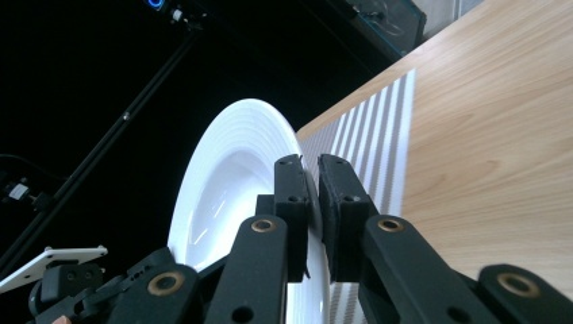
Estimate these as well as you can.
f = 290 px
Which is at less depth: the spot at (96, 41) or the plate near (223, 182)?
plate near (223, 182)
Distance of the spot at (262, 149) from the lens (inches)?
6.7
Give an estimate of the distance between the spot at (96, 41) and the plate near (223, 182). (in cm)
121.2
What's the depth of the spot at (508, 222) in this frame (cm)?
19.3
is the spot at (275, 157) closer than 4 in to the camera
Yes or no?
no
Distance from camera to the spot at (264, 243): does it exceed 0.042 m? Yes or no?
yes
